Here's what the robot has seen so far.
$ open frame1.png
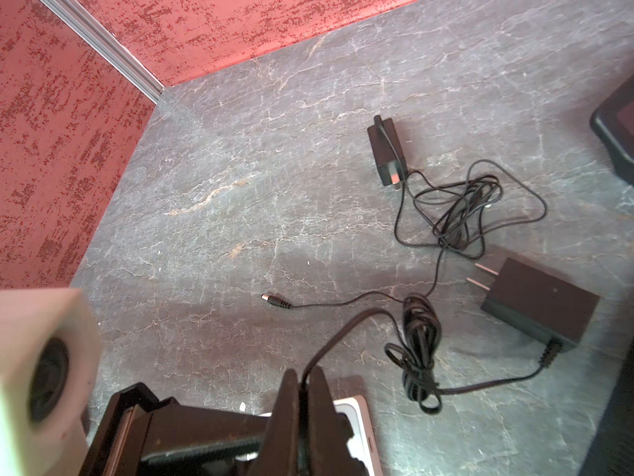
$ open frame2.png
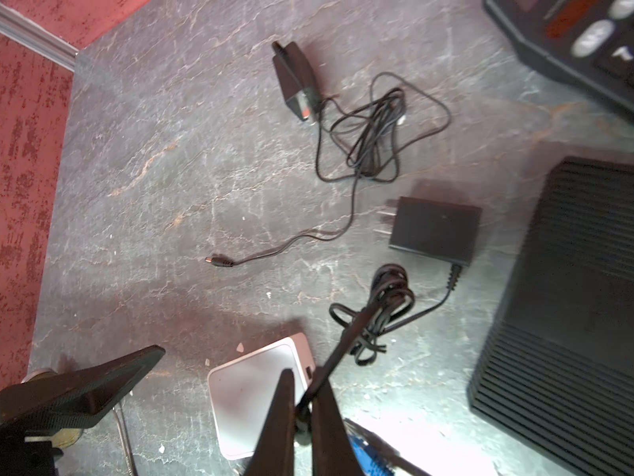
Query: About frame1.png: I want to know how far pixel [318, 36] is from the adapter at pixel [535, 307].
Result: 17 in or so.
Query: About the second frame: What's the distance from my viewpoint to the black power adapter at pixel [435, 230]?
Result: That's 7 in.
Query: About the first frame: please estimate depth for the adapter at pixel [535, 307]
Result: The adapter at pixel [535, 307] sits about 7 in away.
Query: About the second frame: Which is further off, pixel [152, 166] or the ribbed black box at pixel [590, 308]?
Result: Pixel [152, 166] is further away.
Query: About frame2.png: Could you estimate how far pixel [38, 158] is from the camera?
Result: It's roughly 20 in from the lens.
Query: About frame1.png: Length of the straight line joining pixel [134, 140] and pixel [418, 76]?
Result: Best guess: 26 in.
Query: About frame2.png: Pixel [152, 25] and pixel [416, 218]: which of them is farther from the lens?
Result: Pixel [152, 25] is further away.
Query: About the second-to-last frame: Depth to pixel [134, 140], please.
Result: Somewhere near 25 in.
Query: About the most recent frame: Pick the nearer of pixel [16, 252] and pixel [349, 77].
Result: Pixel [349, 77].
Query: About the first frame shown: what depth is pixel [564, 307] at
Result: It's roughly 7 in from the lens.
